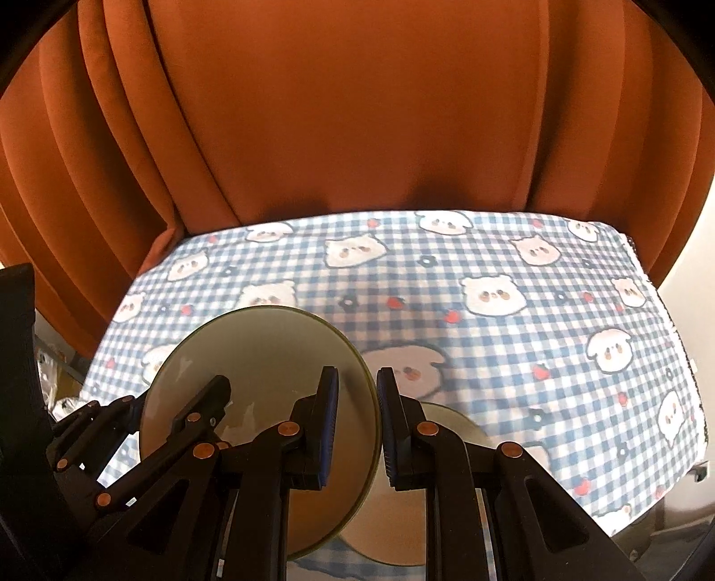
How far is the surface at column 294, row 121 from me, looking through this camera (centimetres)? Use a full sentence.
Relative to the camera, the surface at column 294, row 121 sits at a depth of 36.0 centimetres.
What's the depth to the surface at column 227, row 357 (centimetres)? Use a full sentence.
Seen from the camera, the surface at column 227, row 357 lies at a depth of 13.6 centimetres.
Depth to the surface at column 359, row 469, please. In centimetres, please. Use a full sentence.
Relative to the camera, the surface at column 359, row 469 sits at a depth of 9.0 centimetres.
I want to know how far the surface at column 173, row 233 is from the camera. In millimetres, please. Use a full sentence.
In this image, the depth of the surface at column 173, row 233 is roughly 477 millimetres.
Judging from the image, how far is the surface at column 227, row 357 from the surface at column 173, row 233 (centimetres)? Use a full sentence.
The surface at column 173, row 233 lies at a distance from the surface at column 227, row 357 of about 50.0 centimetres.
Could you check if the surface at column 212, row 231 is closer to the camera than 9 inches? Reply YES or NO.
NO
